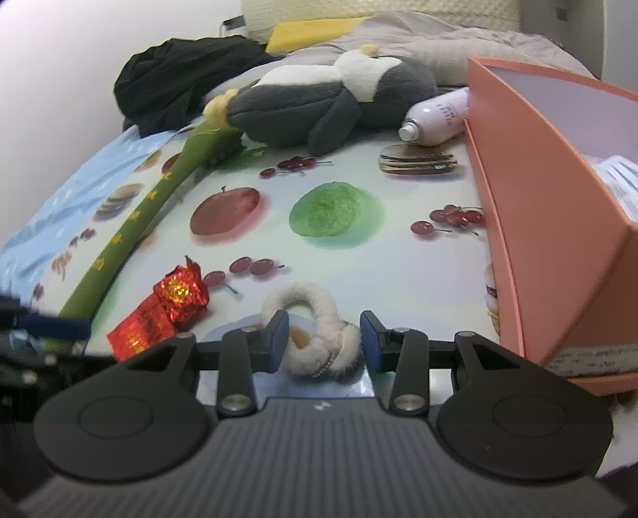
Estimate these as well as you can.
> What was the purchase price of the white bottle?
The purchase price of the bottle cannot be determined from the photograph.
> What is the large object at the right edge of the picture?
A salmon-pink open box
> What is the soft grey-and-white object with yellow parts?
A plush toy
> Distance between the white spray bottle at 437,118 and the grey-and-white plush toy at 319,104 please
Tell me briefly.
Approximately 0.146 m.
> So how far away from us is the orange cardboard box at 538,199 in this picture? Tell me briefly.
Estimated at 0.113 m.
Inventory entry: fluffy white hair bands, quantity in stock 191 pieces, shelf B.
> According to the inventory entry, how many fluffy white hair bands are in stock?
The inventory entry records 191 pieces in stock.
